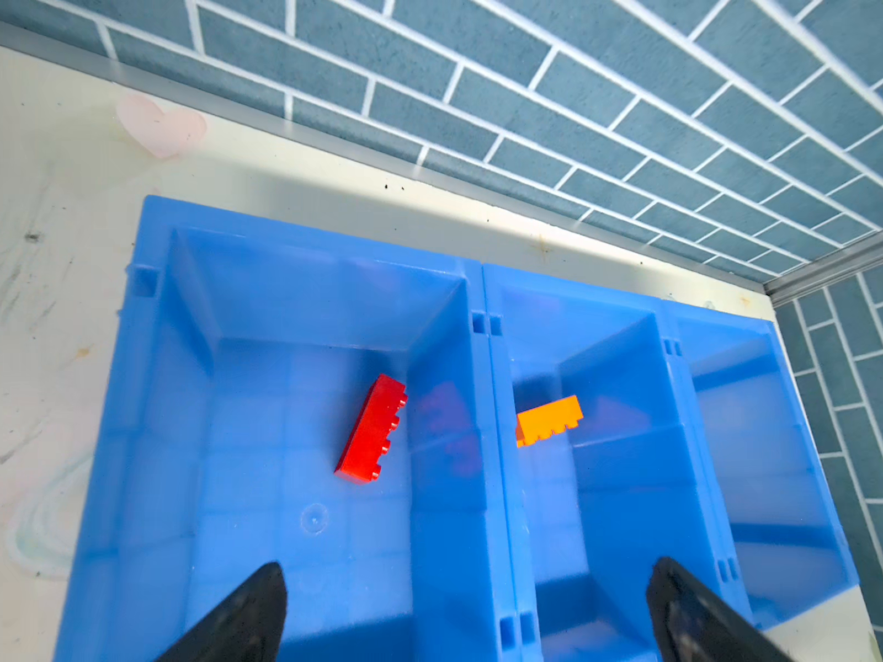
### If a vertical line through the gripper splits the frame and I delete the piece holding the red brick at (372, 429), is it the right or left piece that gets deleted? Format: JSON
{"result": "left"}

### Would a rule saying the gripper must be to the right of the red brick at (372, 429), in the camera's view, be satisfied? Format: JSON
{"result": "yes"}

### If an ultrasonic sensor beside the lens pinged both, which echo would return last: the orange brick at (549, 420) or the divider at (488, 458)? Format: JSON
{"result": "the orange brick"}

